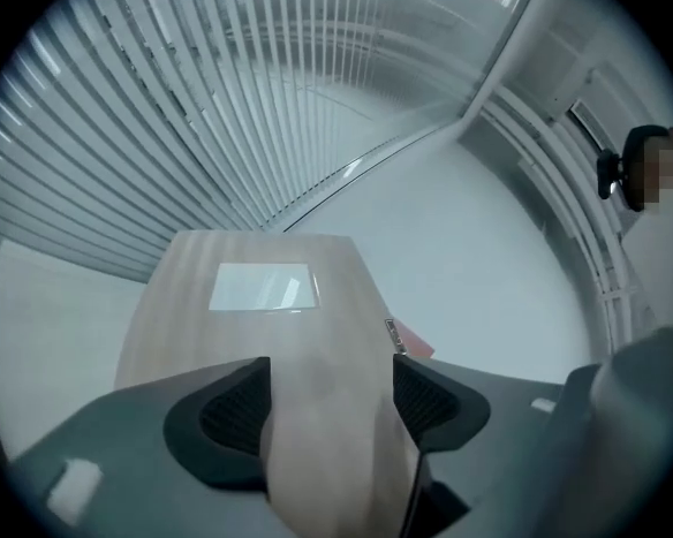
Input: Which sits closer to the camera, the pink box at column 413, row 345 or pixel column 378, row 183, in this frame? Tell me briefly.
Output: The pink box at column 413, row 345 is nearer the lens.
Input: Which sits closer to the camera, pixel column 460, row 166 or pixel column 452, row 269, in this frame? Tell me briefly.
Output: Pixel column 452, row 269 is nearer the lens.
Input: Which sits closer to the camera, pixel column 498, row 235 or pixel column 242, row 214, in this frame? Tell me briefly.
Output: Pixel column 242, row 214 is nearer the lens.
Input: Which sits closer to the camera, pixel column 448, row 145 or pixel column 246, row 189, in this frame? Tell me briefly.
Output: Pixel column 246, row 189 is nearer the lens.
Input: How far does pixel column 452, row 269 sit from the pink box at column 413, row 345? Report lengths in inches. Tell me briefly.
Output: I'd say 28.7 inches.
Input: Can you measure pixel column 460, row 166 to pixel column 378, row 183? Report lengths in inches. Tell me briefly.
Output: I get 33.0 inches.
